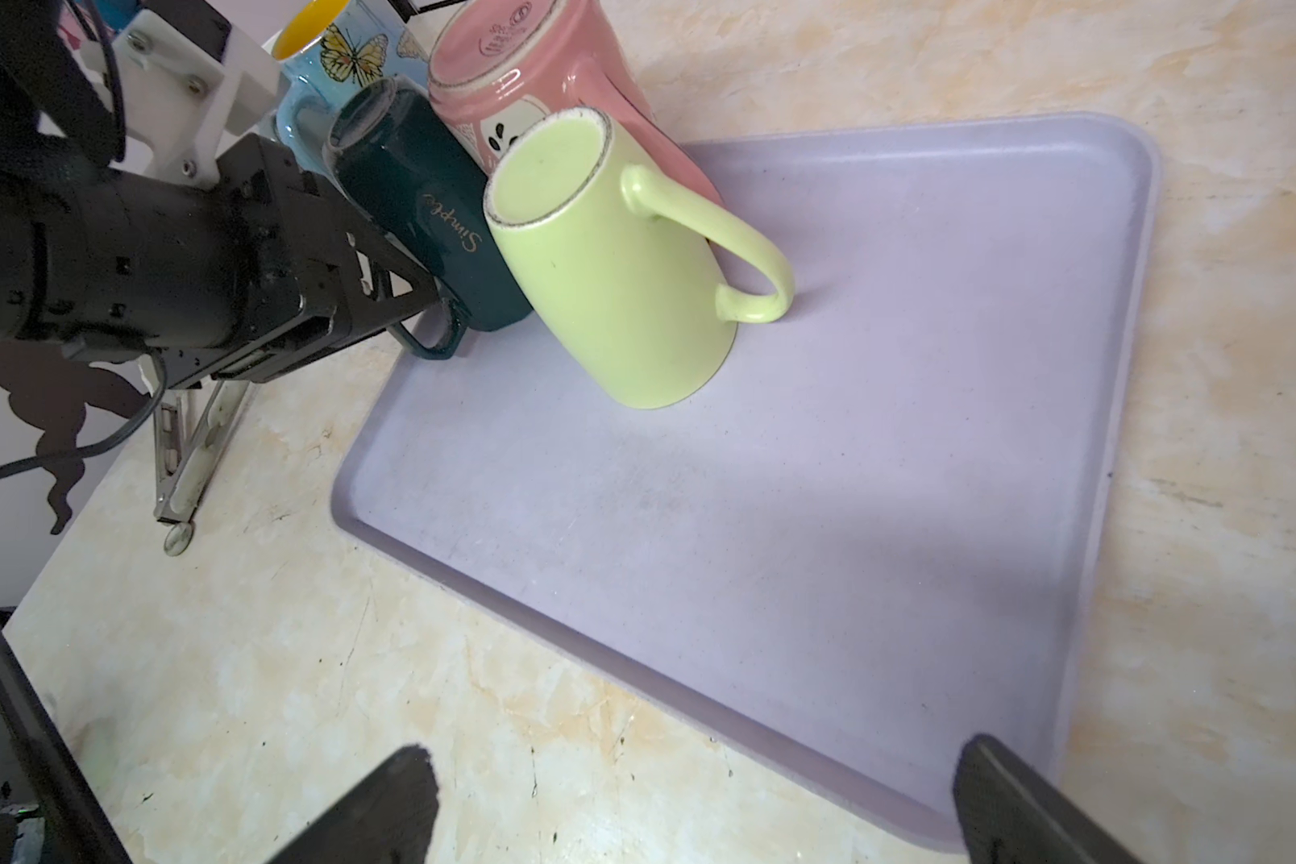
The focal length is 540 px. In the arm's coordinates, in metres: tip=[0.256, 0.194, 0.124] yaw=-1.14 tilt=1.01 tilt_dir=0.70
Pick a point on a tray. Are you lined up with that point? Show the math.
Tray: at (809, 549)
Spot straight below the gripper: (820, 778)
Offset right in the image ≈ 0.003 m
Offset up in the image ≈ 0.076 m
Image right, in the arm's axes = (cos(yaw), sin(yaw)) = (cos(-1.14), sin(-1.14)) = (0.418, -0.909)
Image up, in the arm's axes = (-sin(yaw), cos(yaw)) = (0.909, 0.418)
Move = offset right × image right + offset up × image up = 0.003 × (0.418, -0.909) + 0.076 × (0.909, 0.418) = (0.070, 0.029) m
New position = tip + move = (0.256, 0.194) + (0.070, 0.029) = (0.326, 0.223) m
Distance to move = √(0.070² + 0.029²) = 0.076 m
Lined up (within 0.02 m)? 0.076 ≥ 0.02, so no
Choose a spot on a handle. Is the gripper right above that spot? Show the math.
Handle: at (654, 196)
Spot straight below the gripper: (820, 778)
Offset right in the image ≈ -0.025 m
Offset up in the image ≈ 0.175 m
Image right, in the arm's axes = (cos(yaw), sin(yaw)) = (cos(-1.14), sin(-1.14)) = (0.418, -0.909)
Image up, in the arm's axes = (-sin(yaw), cos(yaw)) = (0.909, 0.418)
Move = offset right × image right + offset up × image up = -0.025 × (0.418, -0.909) + 0.175 × (0.909, 0.418) = (0.149, 0.096) m
New position = tip + move = (0.256, 0.194) + (0.149, 0.096) = (0.405, 0.290) m
Distance to move = √(0.149² + 0.096²) = 0.177 m
Lined up (within 0.02 m)? 0.177 ≥ 0.02, so no
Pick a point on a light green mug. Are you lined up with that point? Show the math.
Light green mug: at (600, 230)
Spot straight below the gripper: (820, 778)
Offset right in the image ≈ -0.046 m
Offset up in the image ≈ 0.166 m
Image right, in the arm's axes = (cos(yaw), sin(yaw)) = (cos(-1.14), sin(-1.14)) = (0.418, -0.909)
Image up, in the arm's axes = (-sin(yaw), cos(yaw)) = (0.909, 0.418)
Move = offset right × image right + offset up × image up = -0.046 × (0.418, -0.909) + 0.166 × (0.909, 0.418) = (0.132, 0.111) m
New position = tip + move = (0.256, 0.194) + (0.132, 0.111) = (0.388, 0.305) m
Distance to move = √(0.132² + 0.111²) = 0.172 m
Lined up (within 0.02 m)? 0.172 ≥ 0.02, so no
